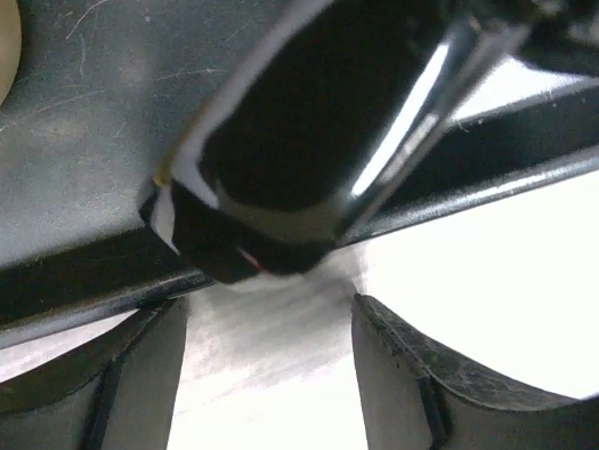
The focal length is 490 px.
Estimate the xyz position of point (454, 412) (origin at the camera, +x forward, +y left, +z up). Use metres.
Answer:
(0.065, -0.020, -0.025)

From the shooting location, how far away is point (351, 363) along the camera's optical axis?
16.0 cm

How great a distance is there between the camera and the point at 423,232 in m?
0.15

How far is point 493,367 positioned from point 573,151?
0.238ft

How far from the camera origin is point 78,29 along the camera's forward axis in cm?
12.6

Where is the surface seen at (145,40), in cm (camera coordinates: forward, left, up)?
(13.0, 4.1, 4.9)

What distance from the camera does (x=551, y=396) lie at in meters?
0.07

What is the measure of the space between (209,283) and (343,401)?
0.203 feet

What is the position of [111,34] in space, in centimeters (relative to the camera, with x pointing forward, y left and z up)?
(12.8, 4.9, 5.0)

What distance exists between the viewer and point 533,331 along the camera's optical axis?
16.3cm

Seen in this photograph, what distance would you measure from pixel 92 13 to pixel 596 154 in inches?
5.61

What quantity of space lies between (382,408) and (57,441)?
0.07 m

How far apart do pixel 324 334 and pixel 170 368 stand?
0.05 m

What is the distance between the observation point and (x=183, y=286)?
0.14 meters

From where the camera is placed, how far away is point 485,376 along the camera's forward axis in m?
0.09

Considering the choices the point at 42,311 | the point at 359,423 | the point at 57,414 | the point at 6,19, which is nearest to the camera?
the point at 57,414

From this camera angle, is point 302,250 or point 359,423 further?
point 359,423

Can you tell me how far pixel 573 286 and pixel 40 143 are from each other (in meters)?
0.17

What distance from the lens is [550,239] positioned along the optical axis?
153mm

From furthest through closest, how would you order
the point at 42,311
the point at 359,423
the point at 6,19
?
the point at 359,423 > the point at 42,311 > the point at 6,19

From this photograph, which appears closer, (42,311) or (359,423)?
(42,311)

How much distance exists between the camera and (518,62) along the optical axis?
0.449ft

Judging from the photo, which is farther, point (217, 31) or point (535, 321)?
point (535, 321)
